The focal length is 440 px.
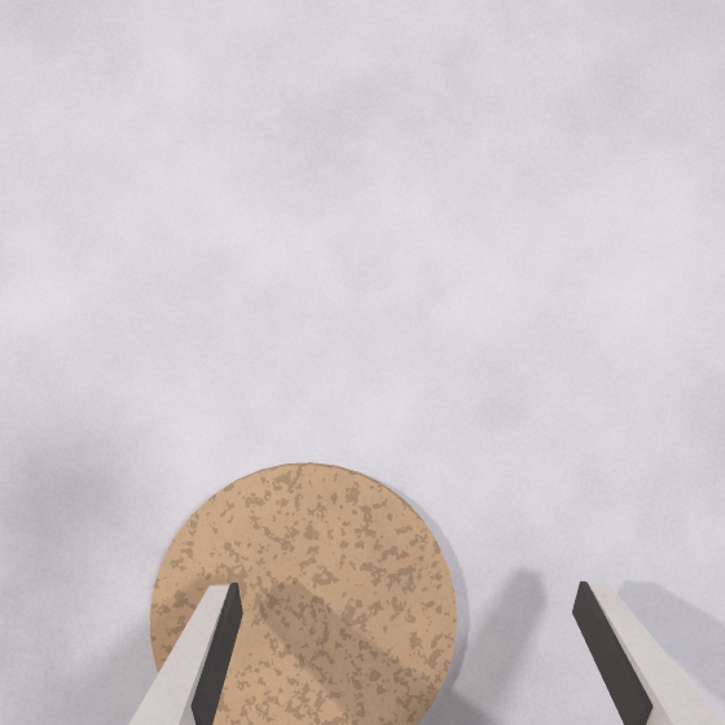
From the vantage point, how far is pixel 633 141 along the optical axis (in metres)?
0.137

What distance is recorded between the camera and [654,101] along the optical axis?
137 millimetres

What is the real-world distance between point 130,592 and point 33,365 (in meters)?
0.073

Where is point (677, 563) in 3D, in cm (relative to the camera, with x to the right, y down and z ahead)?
(9.5, 6.1, 13.3)

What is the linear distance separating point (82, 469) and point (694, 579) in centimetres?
18.6

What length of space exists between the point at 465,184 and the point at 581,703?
0.160m

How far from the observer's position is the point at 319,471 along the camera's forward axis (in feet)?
0.422

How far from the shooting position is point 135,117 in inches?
5.31

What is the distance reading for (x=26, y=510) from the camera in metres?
0.131

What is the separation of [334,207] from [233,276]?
0.122 ft

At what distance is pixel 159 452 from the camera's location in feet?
0.434

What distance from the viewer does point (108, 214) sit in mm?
134

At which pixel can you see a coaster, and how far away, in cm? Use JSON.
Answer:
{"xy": [315, 598], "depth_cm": 12.8}

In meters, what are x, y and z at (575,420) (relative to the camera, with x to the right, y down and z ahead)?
(0.064, 0.017, 0.134)

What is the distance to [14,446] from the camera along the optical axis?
0.432ft
